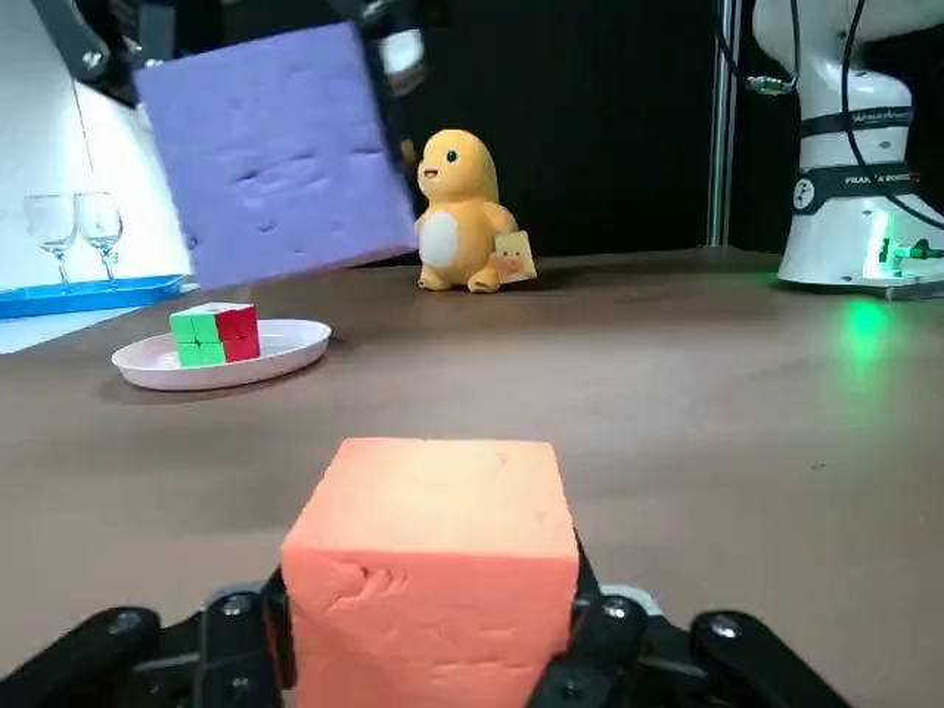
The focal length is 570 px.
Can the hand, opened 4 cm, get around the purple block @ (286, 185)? No
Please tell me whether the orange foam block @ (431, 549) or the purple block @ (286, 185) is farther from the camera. The purple block lies farther out.
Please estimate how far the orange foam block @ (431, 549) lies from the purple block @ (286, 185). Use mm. 133 mm
